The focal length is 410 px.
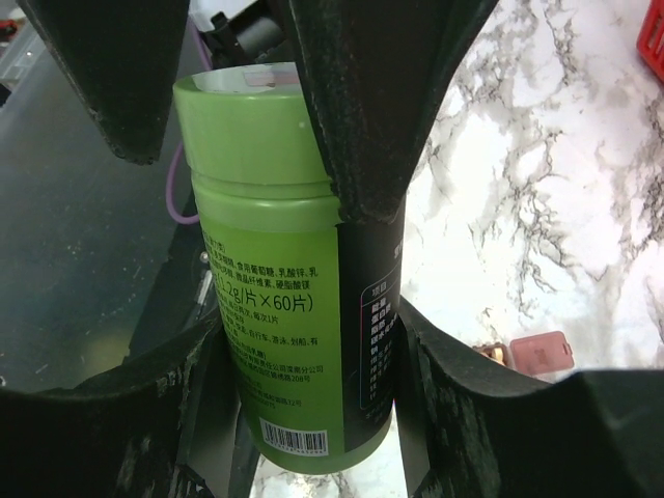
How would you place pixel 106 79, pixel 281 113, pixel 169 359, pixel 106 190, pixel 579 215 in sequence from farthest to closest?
1. pixel 106 190
2. pixel 579 215
3. pixel 106 79
4. pixel 169 359
5. pixel 281 113

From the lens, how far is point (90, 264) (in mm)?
452

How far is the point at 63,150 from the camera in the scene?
0.54m

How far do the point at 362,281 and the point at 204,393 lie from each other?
0.05 meters

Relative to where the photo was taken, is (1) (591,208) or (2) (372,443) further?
(1) (591,208)

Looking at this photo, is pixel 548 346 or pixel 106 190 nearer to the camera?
pixel 548 346

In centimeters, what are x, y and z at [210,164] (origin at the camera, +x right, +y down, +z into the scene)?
(-2.4, -1.6, 7.7)

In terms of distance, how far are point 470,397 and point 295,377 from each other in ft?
0.16

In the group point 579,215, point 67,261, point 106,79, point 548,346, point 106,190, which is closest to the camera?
point 106,79

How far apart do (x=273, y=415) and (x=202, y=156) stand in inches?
2.68

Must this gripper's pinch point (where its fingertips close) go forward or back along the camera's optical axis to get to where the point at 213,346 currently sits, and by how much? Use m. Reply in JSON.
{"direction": "back", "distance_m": 0.047}

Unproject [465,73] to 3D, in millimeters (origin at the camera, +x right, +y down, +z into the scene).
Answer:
(149, -204, 463)

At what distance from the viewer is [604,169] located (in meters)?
0.38

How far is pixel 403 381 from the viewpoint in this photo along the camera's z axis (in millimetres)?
113

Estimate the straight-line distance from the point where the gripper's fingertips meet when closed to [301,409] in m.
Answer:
0.05

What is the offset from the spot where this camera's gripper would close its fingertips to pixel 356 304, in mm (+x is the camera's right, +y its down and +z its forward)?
(11, -8, -59)

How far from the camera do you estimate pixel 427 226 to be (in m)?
0.39

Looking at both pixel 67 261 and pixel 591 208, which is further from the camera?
pixel 67 261

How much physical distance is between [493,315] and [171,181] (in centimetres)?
37.5

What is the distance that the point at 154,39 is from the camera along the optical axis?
0.12 meters

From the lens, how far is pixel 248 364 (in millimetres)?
101

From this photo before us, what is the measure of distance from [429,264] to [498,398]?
1.090ft

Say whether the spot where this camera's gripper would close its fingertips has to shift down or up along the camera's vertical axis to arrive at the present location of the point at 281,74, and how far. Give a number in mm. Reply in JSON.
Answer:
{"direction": "up", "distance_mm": 61}

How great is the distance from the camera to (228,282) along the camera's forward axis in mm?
92

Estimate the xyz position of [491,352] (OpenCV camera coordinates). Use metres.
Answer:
(0.124, 0.080, 0.322)

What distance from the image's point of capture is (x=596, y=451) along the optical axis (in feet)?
0.12

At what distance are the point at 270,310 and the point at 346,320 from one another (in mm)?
17
